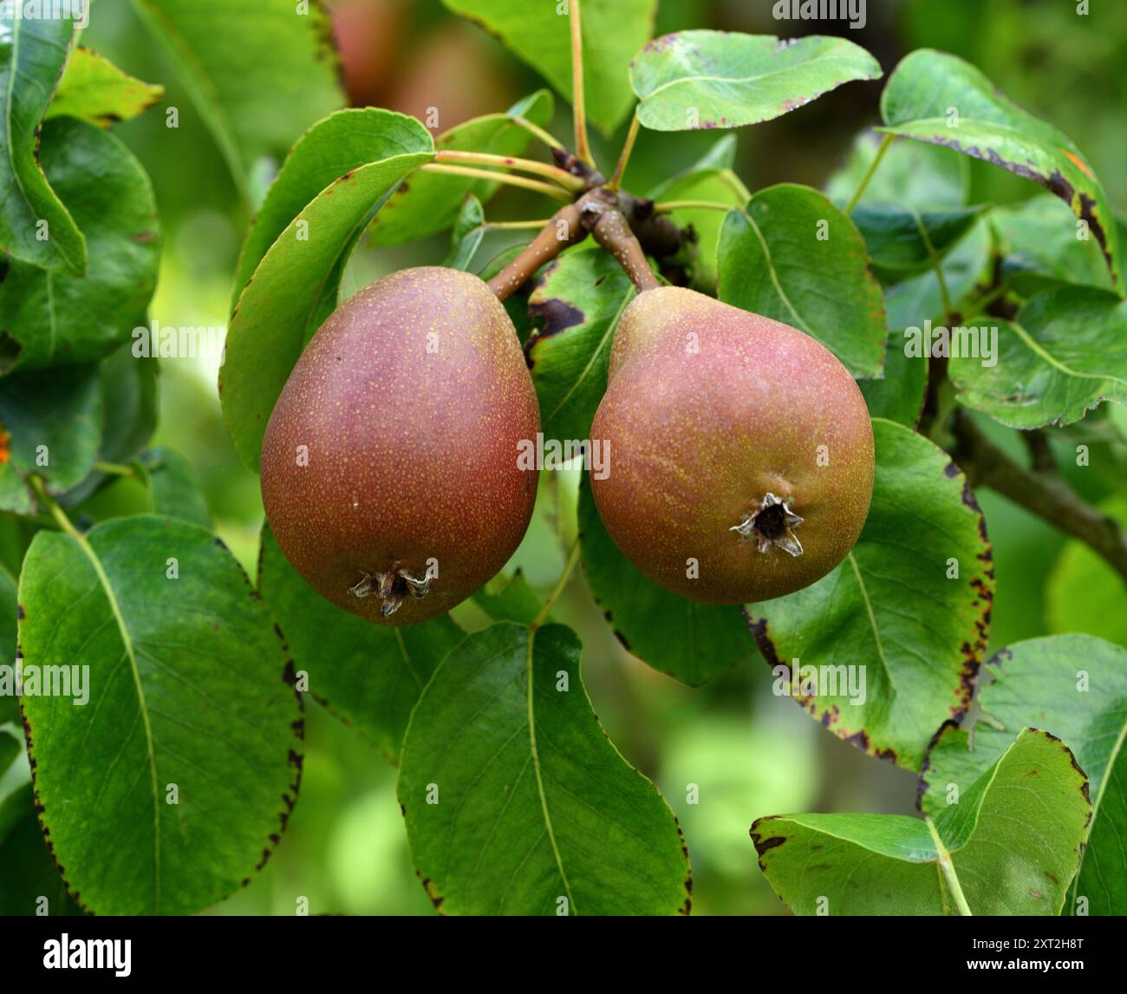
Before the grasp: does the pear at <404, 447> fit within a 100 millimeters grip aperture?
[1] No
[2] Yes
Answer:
2
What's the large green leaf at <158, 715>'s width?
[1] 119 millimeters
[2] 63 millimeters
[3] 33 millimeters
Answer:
2
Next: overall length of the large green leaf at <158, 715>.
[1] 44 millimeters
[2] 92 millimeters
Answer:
2
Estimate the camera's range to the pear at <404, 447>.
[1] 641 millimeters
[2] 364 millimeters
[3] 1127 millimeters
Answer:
2
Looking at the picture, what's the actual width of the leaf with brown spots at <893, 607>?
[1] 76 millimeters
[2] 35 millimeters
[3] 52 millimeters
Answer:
3
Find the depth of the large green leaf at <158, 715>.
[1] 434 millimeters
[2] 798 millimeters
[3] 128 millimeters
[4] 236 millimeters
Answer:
1
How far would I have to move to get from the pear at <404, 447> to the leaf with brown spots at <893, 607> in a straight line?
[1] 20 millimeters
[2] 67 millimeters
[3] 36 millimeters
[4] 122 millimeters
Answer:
4
